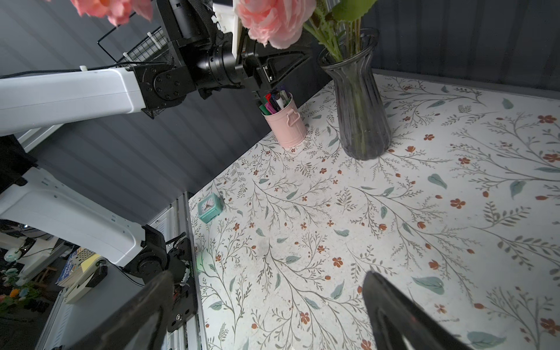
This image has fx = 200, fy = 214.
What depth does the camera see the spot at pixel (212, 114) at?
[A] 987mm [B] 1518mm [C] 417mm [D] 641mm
D
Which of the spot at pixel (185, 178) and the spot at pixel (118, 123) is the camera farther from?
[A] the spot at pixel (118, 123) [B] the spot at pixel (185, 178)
B
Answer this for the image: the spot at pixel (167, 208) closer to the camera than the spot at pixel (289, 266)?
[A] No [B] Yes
A
